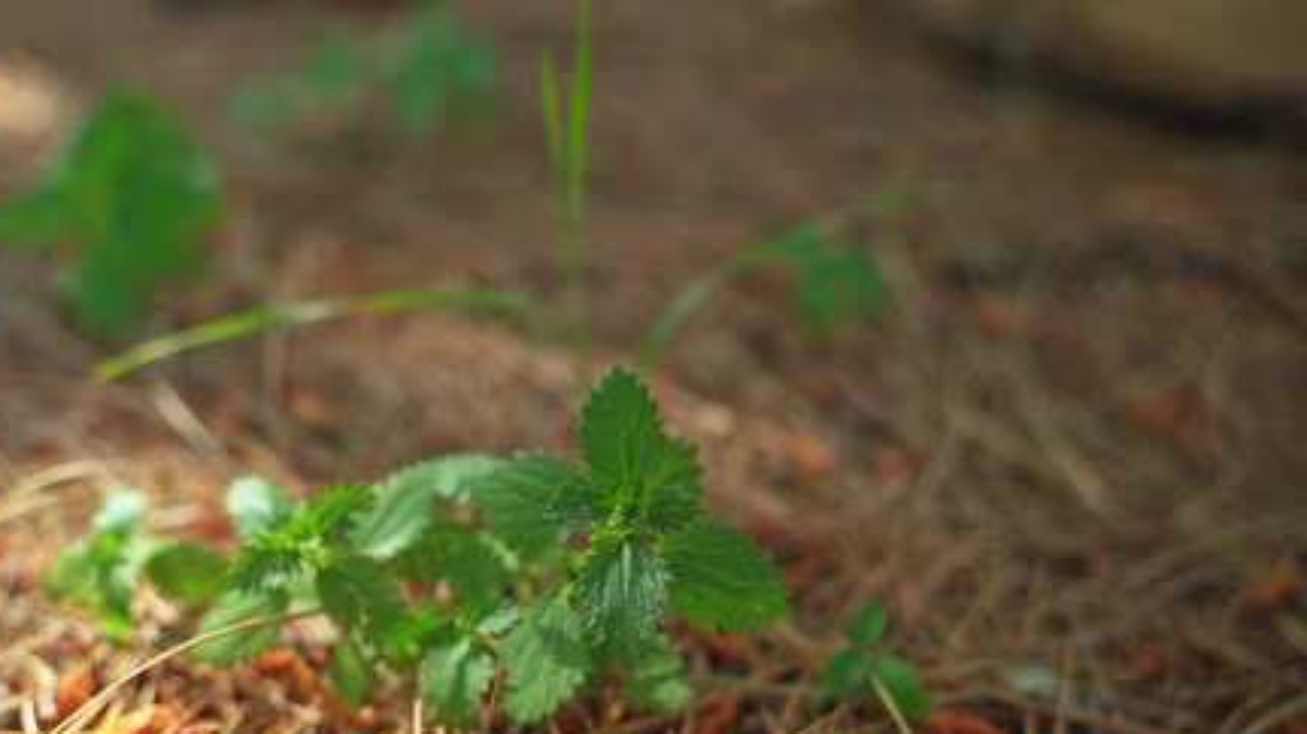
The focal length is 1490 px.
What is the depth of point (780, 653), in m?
0.342
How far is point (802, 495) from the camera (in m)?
0.400
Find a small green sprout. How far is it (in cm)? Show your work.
Position in the image: (468, 571)
Edge pixels: (50, 583), (771, 565)
Apparent span = sqrt((771 - 50)**2 + (583 - 565)**2) = 721 px
True span ~ 14.5 cm
Depth = focal length * true span / apparent span = 1490 * 14.5 / 721 = 30.0 cm
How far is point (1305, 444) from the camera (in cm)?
42.3
